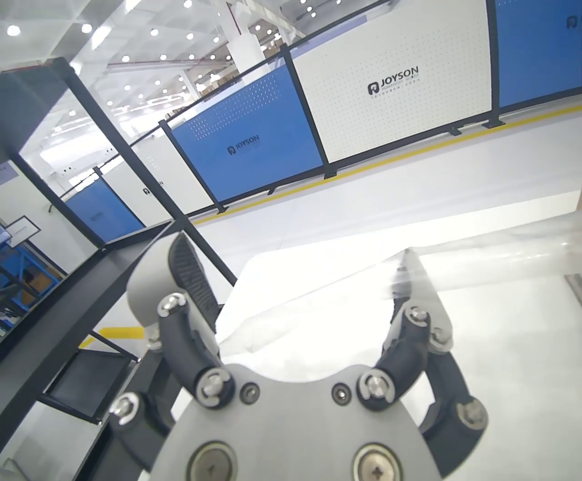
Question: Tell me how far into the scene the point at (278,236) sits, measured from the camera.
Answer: Its depth is about 1786 mm.

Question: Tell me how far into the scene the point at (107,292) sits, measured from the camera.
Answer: Its depth is about 344 mm.

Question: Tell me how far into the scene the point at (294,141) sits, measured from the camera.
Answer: Its depth is about 2145 mm.

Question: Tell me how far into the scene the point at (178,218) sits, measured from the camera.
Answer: Its depth is about 495 mm.

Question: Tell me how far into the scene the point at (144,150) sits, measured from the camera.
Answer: Its depth is about 2442 mm.

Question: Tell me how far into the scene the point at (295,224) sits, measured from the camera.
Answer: Its depth is about 1816 mm.

